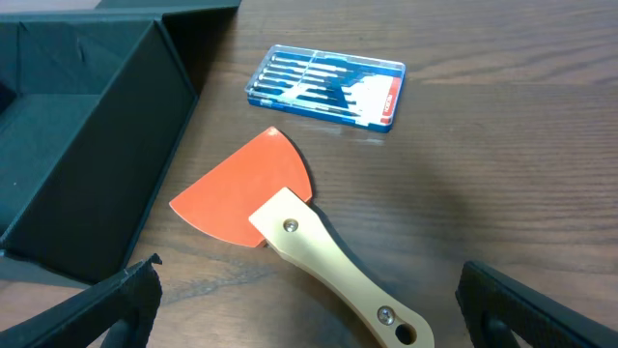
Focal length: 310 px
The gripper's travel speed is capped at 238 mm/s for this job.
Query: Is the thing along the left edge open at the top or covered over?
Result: It is open at the top.
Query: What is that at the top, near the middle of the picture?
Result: It is a clear and blue case holding a row of thin, slender pieces.
Query: Is it the object at (328, 86) or the wooden handle at (289, 217) that's farther from the camera?
Result: object at (328, 86)
Query: Actual length of the object at (328, 86), please. Report lengths in m.
Result: 0.130
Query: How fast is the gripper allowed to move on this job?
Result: At most 238 mm/s
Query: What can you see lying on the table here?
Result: Dark box, clear-and-blue case, orange wedge-shaped piece, cream handle-like piece
